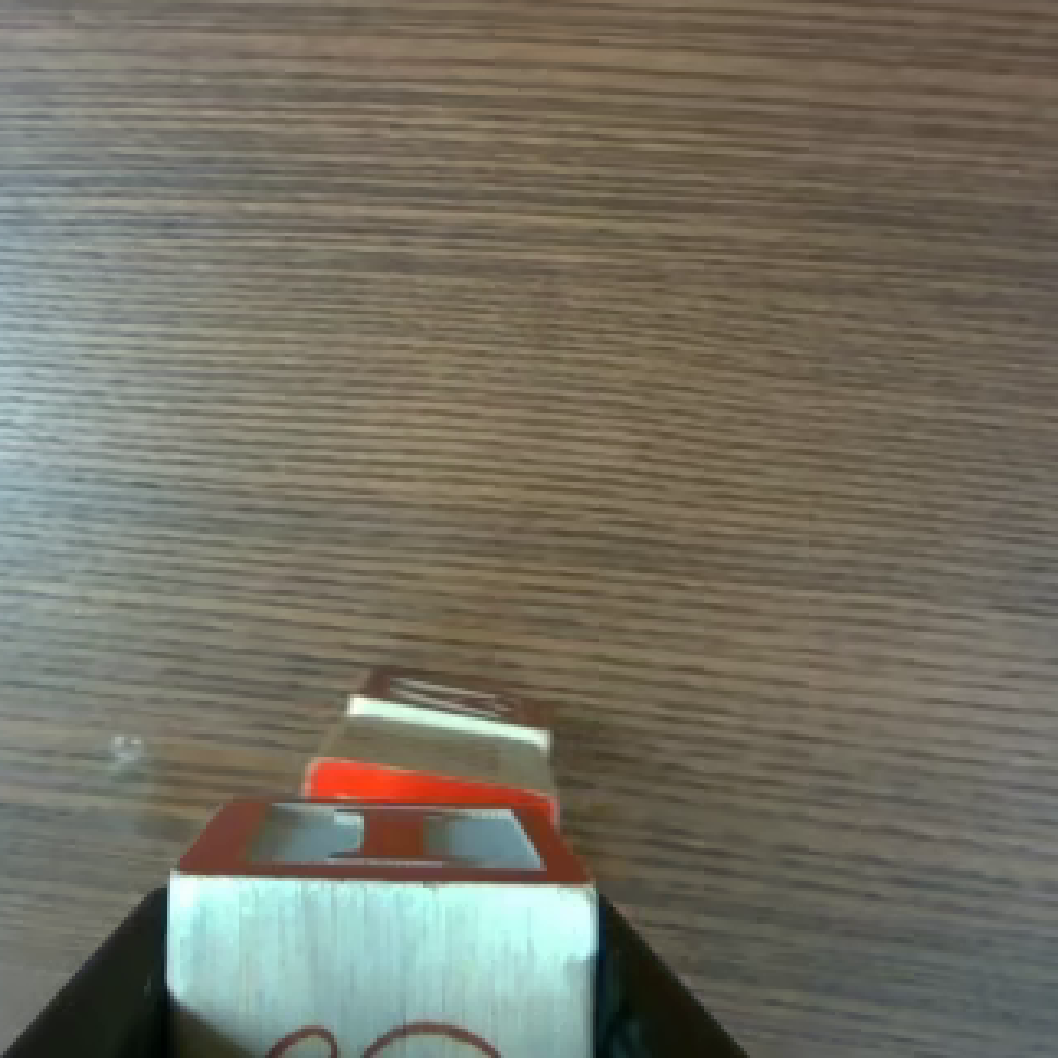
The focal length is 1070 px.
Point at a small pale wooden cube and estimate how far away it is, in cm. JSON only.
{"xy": [384, 925], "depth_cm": 7.6}
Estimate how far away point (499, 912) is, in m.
0.077
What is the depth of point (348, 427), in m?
0.188
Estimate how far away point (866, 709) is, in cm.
18.0
